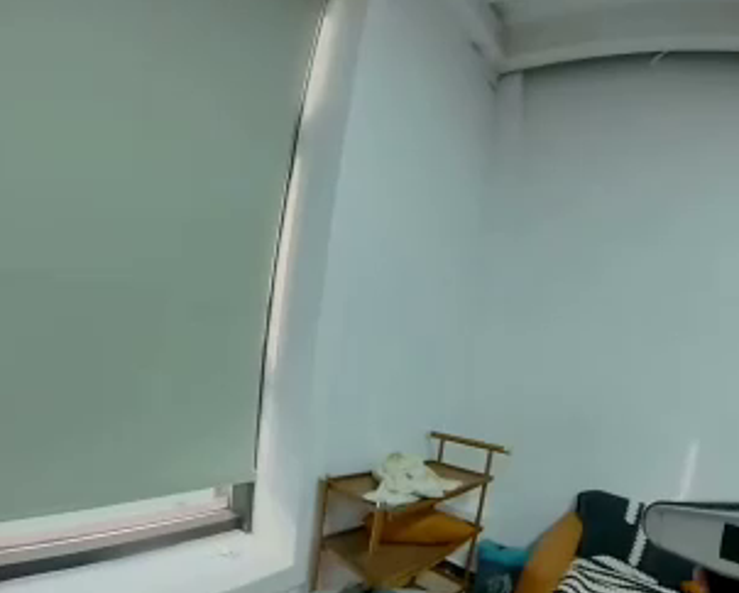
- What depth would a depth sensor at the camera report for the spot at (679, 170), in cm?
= 163.3
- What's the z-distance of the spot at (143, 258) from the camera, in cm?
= 100.5
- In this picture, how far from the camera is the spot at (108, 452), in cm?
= 86.8
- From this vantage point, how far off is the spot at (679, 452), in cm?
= 131.6
